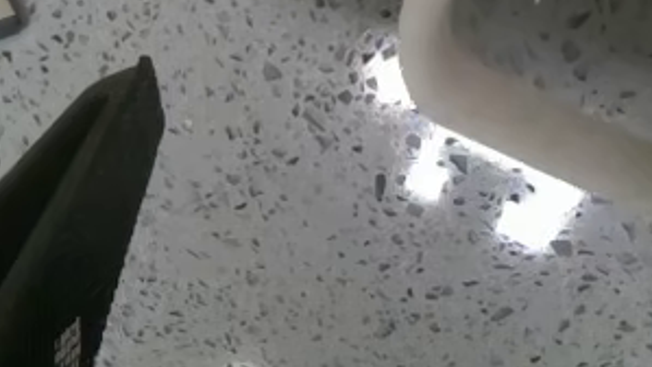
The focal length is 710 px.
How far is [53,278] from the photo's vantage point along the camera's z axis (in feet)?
0.291

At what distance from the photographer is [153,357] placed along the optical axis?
22.8 centimetres

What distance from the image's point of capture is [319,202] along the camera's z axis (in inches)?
7.22

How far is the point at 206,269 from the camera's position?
0.205 metres

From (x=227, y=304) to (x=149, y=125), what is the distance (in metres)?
0.096

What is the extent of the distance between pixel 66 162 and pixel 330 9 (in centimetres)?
7.8

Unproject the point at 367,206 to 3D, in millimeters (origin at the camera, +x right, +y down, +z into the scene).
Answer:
(11, 6, 180)

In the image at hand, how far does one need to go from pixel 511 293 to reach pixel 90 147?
115 mm

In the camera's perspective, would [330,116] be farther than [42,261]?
Yes

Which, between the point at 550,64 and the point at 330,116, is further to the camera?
the point at 330,116

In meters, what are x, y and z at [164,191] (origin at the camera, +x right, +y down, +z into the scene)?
(-0.044, 0.002, 0.198)

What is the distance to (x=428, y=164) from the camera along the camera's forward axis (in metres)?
0.169

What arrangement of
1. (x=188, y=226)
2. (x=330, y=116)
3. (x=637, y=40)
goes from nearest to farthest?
(x=637, y=40) < (x=330, y=116) < (x=188, y=226)

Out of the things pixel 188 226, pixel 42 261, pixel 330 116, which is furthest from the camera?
pixel 188 226

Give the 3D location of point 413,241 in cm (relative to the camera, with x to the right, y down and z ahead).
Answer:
(2.2, 1.4, 18.0)

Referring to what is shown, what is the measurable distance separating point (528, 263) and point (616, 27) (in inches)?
2.39

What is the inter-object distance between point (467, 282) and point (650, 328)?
0.147 feet

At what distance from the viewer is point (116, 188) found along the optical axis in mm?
110

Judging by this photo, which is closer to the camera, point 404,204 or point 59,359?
point 59,359

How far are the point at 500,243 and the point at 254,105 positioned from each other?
6.9 centimetres

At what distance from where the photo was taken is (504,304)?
18.0cm

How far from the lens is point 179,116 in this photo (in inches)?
7.31

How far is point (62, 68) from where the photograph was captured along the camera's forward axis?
191 millimetres
